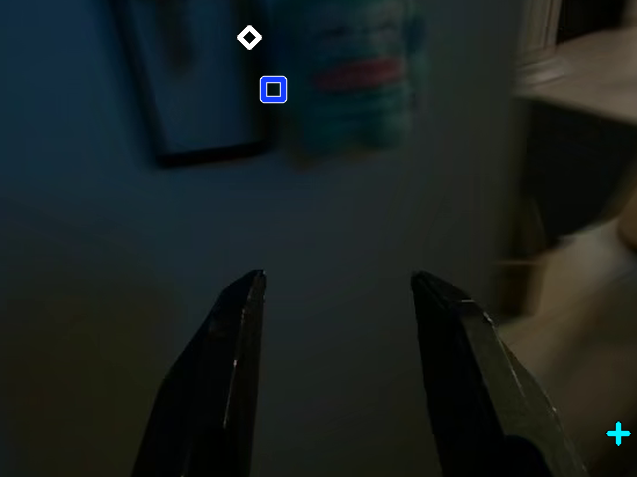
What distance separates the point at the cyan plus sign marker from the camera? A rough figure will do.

34 inches

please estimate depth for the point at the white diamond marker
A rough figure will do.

8 inches

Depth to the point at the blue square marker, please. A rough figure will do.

9 inches

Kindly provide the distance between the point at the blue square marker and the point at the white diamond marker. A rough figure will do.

1 inch

